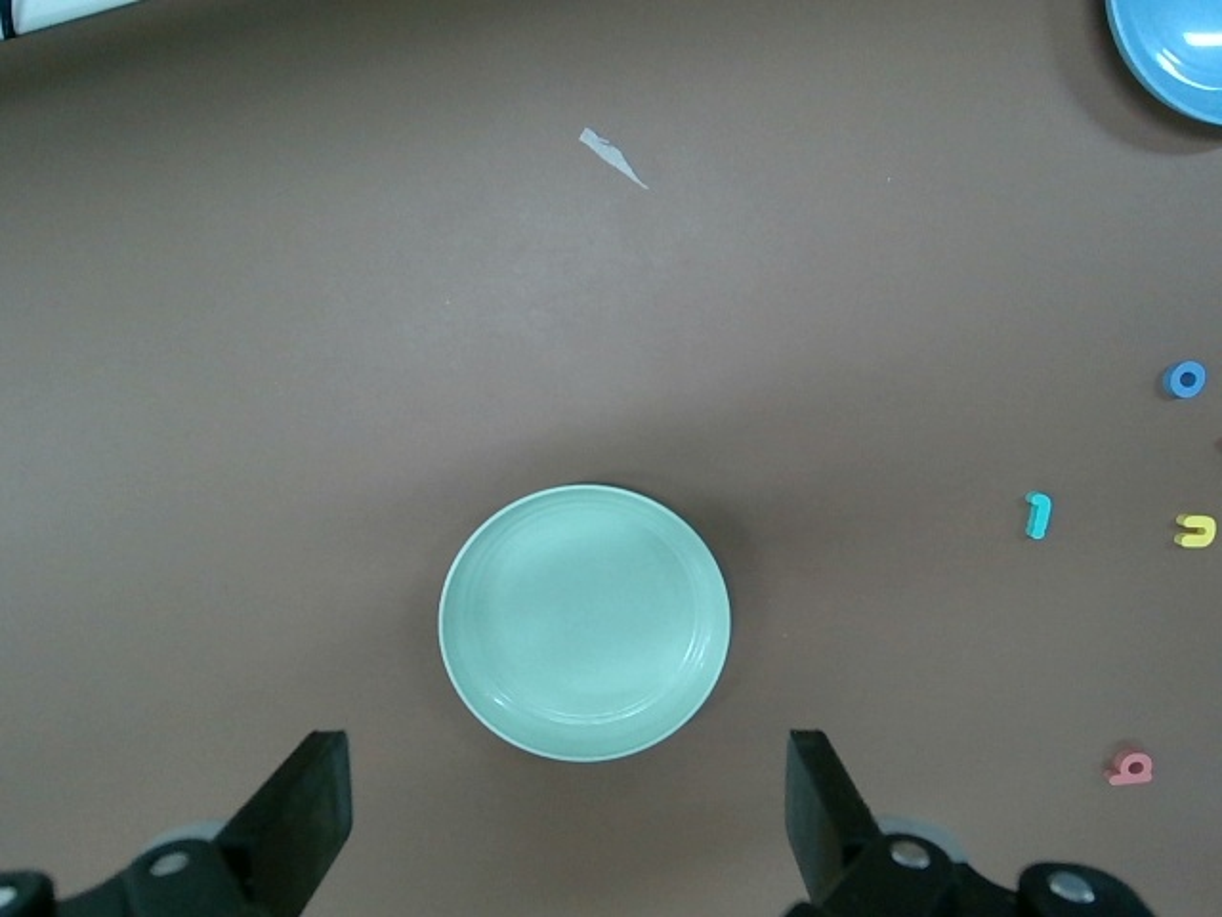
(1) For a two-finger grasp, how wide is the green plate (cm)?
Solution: 19.7
